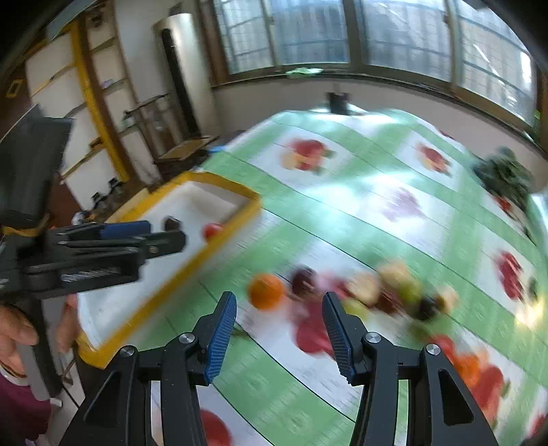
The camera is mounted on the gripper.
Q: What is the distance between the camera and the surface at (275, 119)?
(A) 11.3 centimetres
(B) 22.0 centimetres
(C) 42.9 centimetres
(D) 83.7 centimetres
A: C
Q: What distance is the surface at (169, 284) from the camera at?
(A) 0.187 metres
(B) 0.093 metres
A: A
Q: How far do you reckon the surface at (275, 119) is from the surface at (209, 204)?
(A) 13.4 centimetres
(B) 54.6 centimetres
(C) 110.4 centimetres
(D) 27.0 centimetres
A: D
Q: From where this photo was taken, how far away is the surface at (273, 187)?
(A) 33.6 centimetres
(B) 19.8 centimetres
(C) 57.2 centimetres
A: A
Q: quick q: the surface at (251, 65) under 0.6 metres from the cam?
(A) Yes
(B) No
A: B
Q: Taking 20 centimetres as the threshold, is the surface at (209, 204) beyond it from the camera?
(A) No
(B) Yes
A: B
